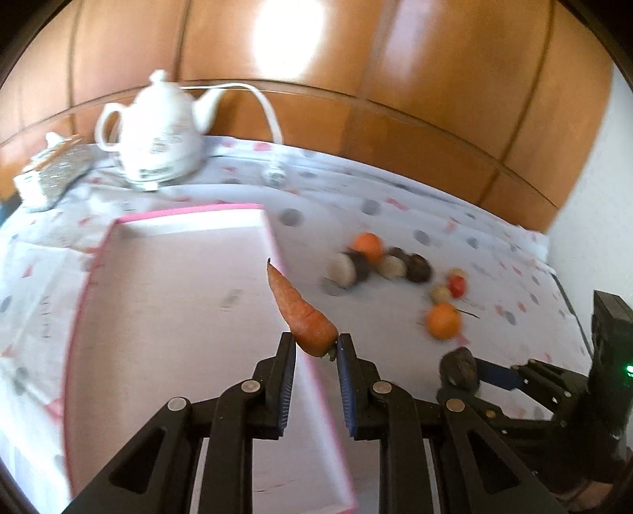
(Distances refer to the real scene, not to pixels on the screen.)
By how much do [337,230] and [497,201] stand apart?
52.8 centimetres

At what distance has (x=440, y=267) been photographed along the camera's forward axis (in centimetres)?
32.9

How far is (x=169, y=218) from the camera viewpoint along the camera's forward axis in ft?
0.770

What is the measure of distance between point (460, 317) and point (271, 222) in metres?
0.246

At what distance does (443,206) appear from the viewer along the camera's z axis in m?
0.469

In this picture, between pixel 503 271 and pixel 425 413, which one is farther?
pixel 503 271

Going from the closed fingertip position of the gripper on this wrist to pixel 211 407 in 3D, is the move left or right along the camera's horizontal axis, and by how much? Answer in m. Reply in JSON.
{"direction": "left", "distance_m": 0.034}

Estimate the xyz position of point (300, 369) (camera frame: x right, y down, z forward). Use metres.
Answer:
(-0.010, 0.069, 0.168)

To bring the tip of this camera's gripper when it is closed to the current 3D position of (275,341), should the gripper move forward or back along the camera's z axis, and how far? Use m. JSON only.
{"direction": "forward", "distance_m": 0.059}

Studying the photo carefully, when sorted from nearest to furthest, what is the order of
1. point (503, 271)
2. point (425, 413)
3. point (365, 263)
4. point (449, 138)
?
point (425, 413) → point (365, 263) → point (503, 271) → point (449, 138)

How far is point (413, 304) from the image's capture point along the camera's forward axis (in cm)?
25.9

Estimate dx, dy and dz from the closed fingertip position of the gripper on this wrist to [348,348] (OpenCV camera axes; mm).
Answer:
(15, -3, -29)

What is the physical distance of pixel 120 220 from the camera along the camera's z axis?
20.9 centimetres

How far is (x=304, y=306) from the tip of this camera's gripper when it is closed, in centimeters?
2.0

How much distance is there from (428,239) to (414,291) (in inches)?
5.50

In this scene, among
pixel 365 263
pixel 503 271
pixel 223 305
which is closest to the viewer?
pixel 223 305

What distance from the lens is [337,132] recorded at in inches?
16.69

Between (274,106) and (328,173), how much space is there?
17.6cm

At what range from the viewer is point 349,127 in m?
0.415

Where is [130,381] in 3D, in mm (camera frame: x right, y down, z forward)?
(-140, 80, 132)

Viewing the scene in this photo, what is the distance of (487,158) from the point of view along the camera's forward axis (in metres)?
0.425

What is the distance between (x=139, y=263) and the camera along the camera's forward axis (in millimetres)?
207

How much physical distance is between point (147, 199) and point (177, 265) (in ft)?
0.483

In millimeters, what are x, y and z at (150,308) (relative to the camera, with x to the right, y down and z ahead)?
(-145, 29, 179)

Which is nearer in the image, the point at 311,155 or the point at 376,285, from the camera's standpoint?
the point at 376,285

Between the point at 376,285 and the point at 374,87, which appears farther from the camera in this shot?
the point at 374,87

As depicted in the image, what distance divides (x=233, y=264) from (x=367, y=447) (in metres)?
0.204
